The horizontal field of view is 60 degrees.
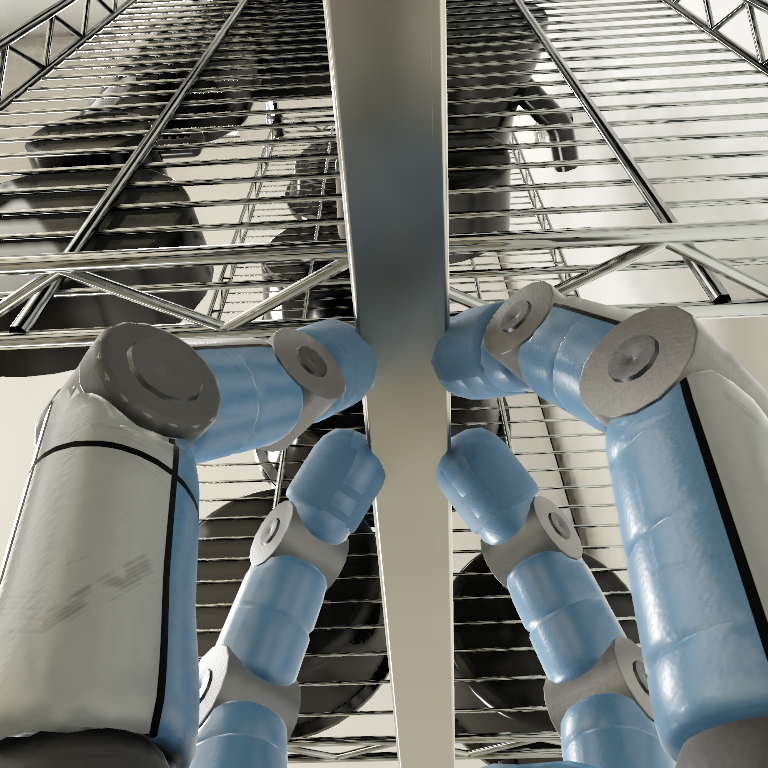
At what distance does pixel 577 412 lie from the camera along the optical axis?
8.3cm

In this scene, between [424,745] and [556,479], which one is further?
[556,479]

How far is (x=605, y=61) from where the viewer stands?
1.031m

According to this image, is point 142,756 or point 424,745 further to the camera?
point 424,745

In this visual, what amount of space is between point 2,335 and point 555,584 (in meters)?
0.193

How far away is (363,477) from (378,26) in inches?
2.93

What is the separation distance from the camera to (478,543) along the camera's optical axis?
1260mm

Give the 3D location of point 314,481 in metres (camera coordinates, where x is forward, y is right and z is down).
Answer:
(0.123, -0.013, 0.018)

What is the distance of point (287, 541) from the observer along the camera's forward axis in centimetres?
11.9

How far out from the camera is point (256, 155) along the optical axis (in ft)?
8.965

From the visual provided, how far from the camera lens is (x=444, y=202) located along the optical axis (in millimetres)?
101

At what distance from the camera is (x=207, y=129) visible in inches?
14.17

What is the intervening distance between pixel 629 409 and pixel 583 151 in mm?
1221

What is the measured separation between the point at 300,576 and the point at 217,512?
0.540 meters

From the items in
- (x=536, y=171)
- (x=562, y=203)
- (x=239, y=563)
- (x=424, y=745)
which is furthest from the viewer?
(x=536, y=171)

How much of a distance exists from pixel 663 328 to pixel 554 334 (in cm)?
1.8

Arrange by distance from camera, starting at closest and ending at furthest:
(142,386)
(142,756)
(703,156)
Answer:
(142,756), (142,386), (703,156)

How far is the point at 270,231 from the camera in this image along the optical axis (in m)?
2.234

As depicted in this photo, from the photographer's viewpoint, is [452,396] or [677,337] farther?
[452,396]

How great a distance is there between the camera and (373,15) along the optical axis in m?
0.087

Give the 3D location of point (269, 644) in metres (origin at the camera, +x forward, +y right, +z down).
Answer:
(0.110, -0.019, 0.043)

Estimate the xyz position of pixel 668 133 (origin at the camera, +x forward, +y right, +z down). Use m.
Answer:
(0.816, 0.349, -0.307)

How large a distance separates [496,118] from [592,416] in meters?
0.504
